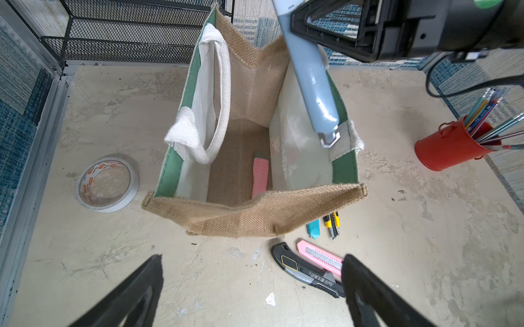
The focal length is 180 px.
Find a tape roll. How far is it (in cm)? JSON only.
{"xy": [108, 162], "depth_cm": 34.3}
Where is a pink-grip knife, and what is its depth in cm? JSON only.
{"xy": [319, 257], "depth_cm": 35.4}
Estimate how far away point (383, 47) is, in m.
0.142
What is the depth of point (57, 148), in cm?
35.6
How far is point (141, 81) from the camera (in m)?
0.450
